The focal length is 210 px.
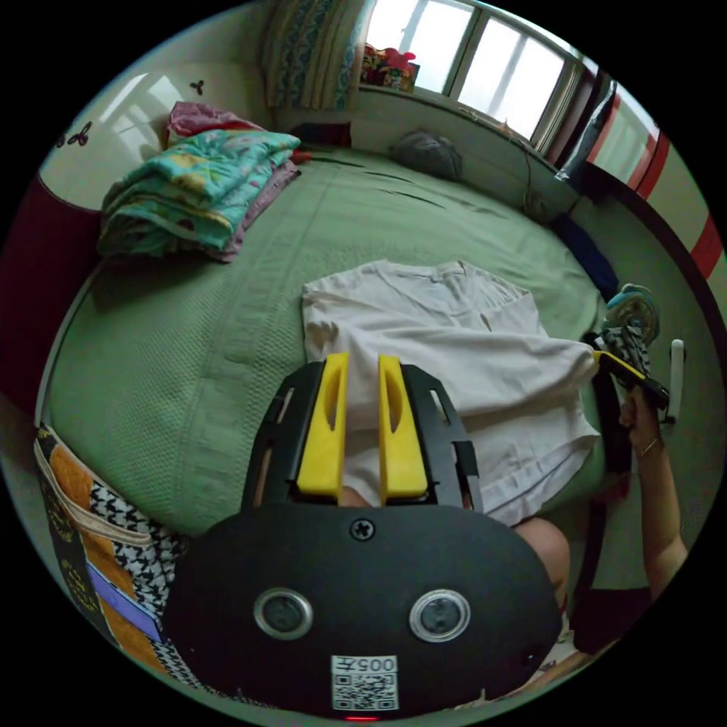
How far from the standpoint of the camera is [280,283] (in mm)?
352

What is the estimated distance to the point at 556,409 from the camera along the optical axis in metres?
0.36

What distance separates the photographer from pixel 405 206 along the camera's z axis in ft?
1.94

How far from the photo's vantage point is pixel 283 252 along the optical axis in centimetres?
39.2

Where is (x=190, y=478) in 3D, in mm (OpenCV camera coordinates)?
(-231, 142, 198)

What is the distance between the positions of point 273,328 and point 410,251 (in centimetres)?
36.4

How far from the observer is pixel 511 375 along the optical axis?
336 mm

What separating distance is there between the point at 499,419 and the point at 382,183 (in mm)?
927

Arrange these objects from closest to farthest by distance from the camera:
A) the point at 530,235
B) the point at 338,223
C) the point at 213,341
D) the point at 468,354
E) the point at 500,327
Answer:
the point at 213,341 → the point at 468,354 → the point at 500,327 → the point at 338,223 → the point at 530,235

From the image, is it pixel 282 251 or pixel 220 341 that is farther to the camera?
pixel 282 251

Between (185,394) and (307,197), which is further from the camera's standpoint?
(307,197)

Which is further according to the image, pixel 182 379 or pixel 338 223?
pixel 338 223

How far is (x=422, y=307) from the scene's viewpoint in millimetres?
372

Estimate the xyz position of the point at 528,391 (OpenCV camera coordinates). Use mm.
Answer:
(303, 39, 330)

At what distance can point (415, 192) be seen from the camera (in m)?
0.68

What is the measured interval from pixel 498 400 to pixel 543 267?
799mm

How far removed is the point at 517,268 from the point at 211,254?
0.88 meters

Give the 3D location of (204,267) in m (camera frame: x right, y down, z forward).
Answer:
(-0.345, -0.217, 0.341)

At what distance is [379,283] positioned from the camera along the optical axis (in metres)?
0.38

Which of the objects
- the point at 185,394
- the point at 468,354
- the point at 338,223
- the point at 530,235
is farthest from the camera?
the point at 530,235

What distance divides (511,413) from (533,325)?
0.896 ft

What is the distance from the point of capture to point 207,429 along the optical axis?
0.23m

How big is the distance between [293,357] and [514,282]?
24.83 inches
